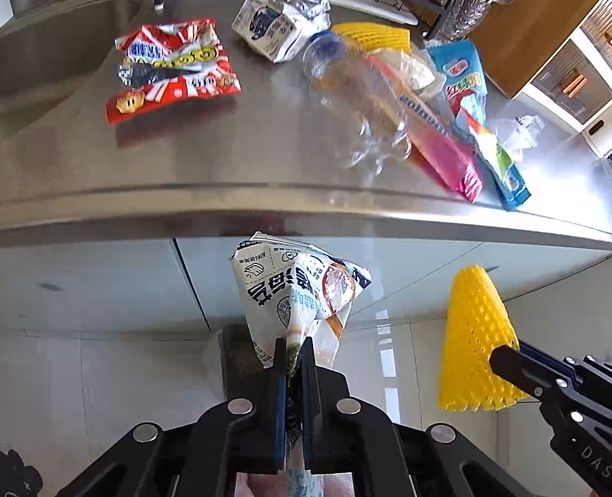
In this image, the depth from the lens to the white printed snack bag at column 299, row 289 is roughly 0.119 meters.
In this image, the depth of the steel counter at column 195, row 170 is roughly 0.193 meters.
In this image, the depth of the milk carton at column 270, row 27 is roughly 0.242 meters.
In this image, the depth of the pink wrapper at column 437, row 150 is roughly 0.246 meters.
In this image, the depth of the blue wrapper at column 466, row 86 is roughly 0.262 meters.
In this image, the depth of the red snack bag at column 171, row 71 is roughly 0.203 meters.
